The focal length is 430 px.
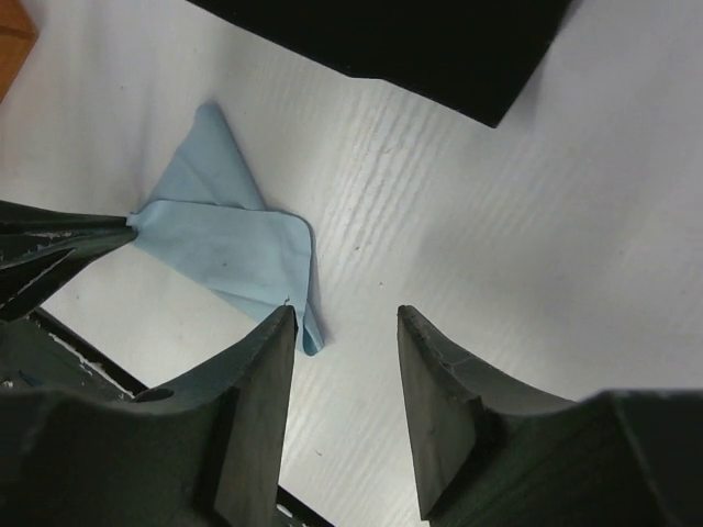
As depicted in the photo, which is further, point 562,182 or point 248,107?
point 248,107

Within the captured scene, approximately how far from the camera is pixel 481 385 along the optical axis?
0.262 feet

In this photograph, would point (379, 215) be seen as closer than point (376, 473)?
Yes

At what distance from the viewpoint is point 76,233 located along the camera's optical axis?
0.721ft

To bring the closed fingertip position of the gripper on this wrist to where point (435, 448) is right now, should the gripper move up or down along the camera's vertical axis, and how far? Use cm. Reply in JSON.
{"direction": "down", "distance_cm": 1.8}

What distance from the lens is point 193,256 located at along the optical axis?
25.3 cm

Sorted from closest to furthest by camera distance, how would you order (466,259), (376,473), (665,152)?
(665,152) < (466,259) < (376,473)

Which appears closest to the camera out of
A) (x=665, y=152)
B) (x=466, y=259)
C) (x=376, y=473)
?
(x=665, y=152)

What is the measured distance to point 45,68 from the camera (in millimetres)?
264

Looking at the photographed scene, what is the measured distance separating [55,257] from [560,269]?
0.241 metres

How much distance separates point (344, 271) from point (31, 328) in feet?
0.961

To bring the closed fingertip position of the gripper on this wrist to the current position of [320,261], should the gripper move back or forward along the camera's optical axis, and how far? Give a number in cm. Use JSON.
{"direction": "forward", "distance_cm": 6.9}

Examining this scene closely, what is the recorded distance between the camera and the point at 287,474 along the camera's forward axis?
27.0cm

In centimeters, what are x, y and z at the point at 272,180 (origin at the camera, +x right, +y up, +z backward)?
(-4.0, 4.3, -21.7)

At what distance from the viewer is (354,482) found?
24.8cm

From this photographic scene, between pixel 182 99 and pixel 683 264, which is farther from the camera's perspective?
pixel 182 99

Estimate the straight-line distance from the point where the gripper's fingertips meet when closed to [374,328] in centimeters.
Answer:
7.0

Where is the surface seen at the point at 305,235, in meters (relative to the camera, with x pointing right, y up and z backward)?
(-0.023, 0.015, -0.217)

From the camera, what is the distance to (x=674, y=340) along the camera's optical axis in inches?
6.38

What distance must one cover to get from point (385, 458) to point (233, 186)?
16.9 cm

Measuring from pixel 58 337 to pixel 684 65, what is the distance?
412mm

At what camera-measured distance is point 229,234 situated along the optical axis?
238 mm

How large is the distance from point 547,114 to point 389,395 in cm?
15.0

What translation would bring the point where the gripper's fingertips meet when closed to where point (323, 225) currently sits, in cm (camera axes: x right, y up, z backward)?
(-1.2, 3.6, -6.3)

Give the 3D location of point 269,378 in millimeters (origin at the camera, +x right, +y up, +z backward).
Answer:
(-18, -26, -96)

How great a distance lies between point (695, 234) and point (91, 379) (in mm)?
383

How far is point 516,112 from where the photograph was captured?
164mm
